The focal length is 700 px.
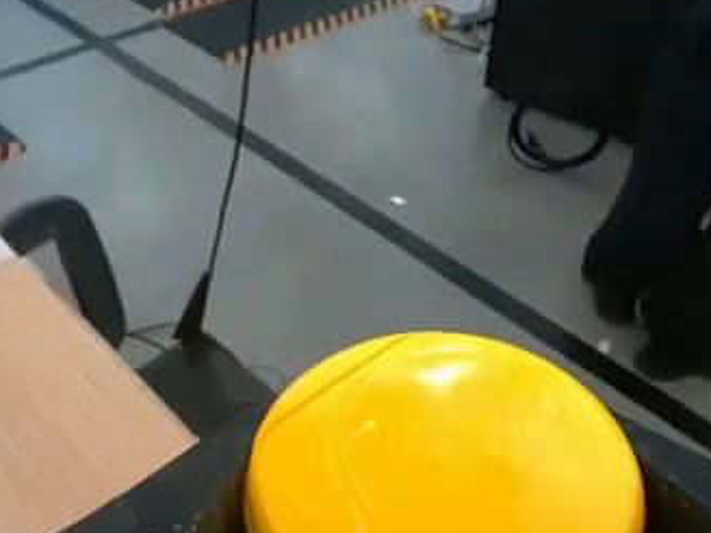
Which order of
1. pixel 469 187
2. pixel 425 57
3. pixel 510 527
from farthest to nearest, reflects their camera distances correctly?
pixel 425 57
pixel 469 187
pixel 510 527

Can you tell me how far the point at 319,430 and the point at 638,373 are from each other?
1.597 m

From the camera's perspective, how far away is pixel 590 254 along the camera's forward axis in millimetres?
1612

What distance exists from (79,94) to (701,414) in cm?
212.1

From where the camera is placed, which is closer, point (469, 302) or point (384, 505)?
point (384, 505)

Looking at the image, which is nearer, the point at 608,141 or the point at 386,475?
the point at 386,475

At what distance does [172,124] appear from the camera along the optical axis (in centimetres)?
229.1

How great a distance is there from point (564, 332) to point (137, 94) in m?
1.634

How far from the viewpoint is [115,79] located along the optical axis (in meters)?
2.499

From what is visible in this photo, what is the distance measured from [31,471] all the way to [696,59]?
1.187 meters

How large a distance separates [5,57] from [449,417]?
292.1 cm

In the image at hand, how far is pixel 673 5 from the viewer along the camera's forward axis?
1882 millimetres

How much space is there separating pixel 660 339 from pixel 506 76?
1108 millimetres

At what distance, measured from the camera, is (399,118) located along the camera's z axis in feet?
7.597

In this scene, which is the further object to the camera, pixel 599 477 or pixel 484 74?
pixel 484 74

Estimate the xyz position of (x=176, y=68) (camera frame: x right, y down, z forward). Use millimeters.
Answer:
(-633, -700, 2554)

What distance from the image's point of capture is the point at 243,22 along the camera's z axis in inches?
111.31

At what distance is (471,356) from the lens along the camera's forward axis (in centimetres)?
9.3

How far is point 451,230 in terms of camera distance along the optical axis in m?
1.896

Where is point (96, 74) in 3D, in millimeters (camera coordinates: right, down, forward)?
(-907, -669, 2523)

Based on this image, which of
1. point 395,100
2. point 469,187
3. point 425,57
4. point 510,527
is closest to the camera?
point 510,527

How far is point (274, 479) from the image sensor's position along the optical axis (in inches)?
3.12

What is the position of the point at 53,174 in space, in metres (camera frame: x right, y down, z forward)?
(-0.882, -0.266, 2.087)
